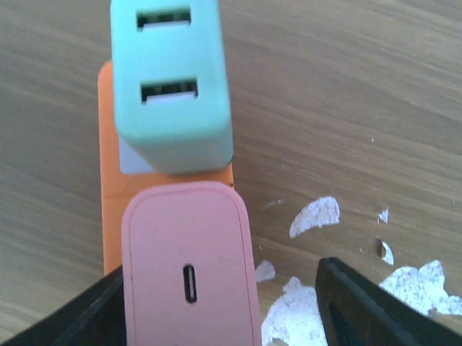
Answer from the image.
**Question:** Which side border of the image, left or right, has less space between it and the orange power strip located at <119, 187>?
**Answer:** left

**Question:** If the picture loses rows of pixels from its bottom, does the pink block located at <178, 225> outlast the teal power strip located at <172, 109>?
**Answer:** no

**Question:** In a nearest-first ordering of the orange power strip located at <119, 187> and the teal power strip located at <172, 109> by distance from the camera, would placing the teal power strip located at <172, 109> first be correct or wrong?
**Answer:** correct

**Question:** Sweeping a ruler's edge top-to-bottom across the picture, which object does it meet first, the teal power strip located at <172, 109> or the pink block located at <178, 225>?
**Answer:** the teal power strip

